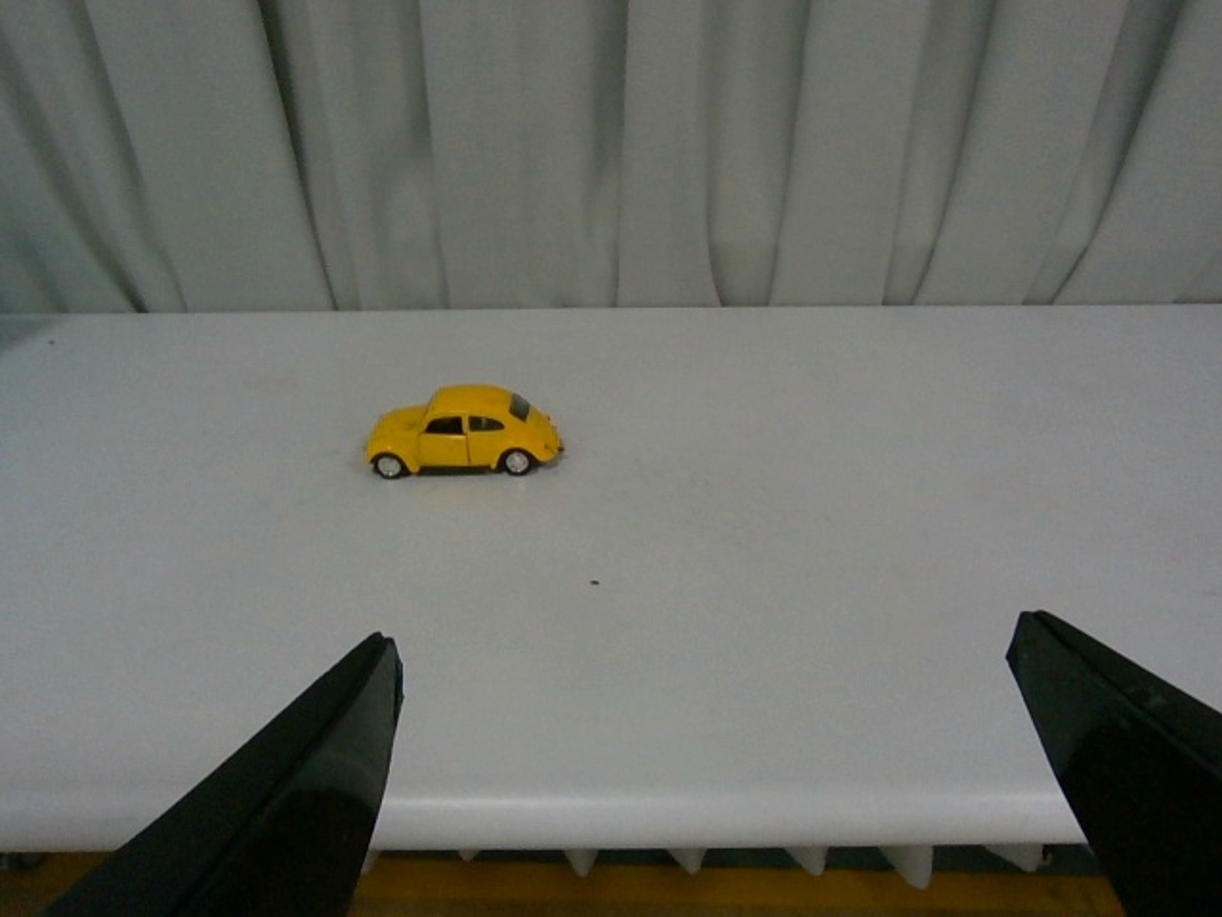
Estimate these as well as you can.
Hey, how wide's the toy at (472, 425)?
5 cm
Looking at this picture, how long is the toy at (472, 425)?
11 cm
The toy at (472, 425) is how far from the camera?
46 cm
